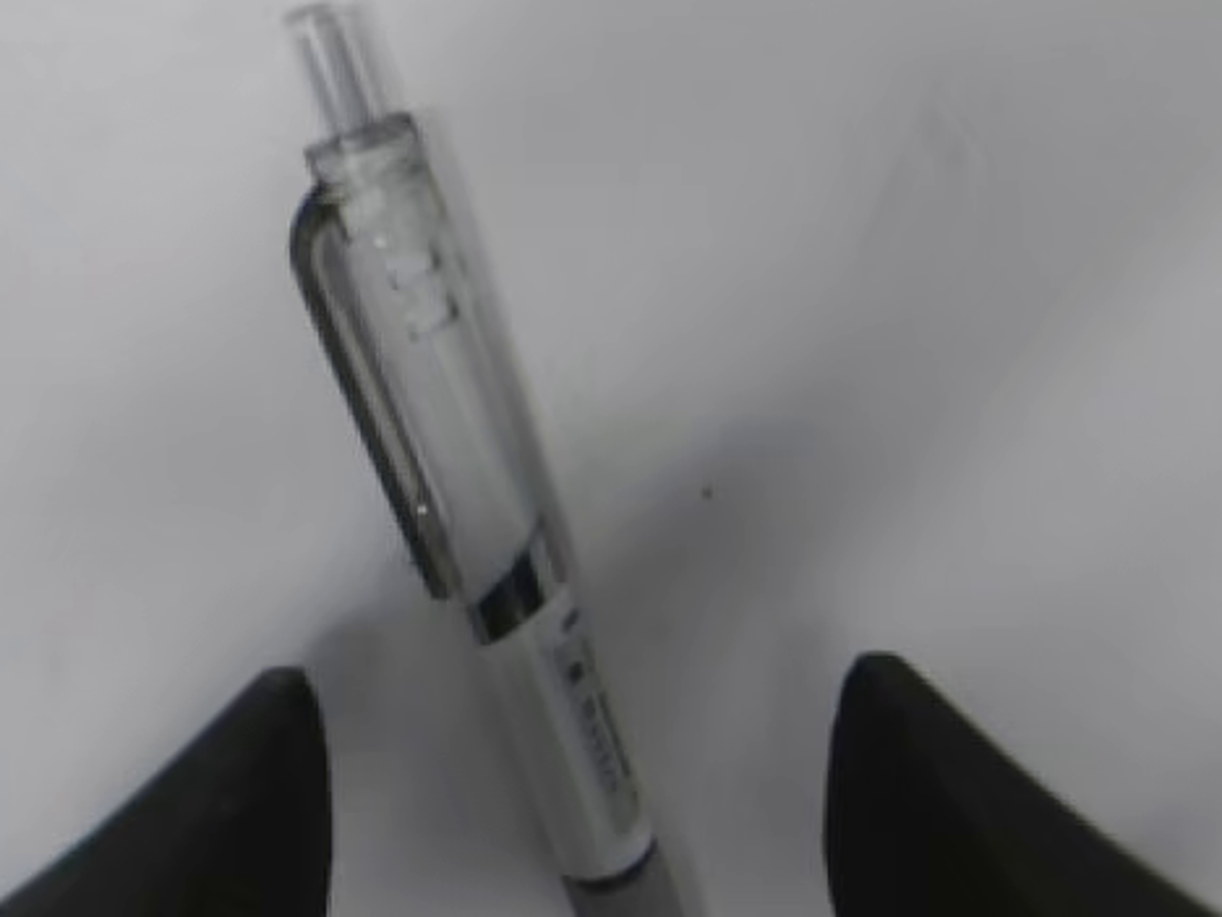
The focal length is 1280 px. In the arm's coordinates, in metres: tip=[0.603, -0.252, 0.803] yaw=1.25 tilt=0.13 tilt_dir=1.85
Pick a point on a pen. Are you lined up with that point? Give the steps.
Pen: at (382, 273)
Spot straight below the gripper: (568, 682)
Gap right in the image ≈ -0.018 m
Gap up in the image ≈ 0.044 m
Image right, in the arm's axes = (cos(yaw), sin(yaw)) = (cos(1.25), sin(1.25)) = (0.315, 0.949)
Image up, in the arm's axes = (-sin(yaw), cos(yaw)) = (-0.949, 0.315)
Move = gap right × image right + gap up × image up = -0.018 × (0.315, 0.949) + 0.044 × (-0.949, 0.315) = (-0.047, -0.003) m
Goal = tip + move = (0.603, -0.252) + (-0.047, -0.003) = (0.556, -0.255) m
Distance to move = √((-0.047)² + (-0.003)²) = 0.047 m
Lined up (within 0.02 m)? 0.047 ≥ 0.02, so no
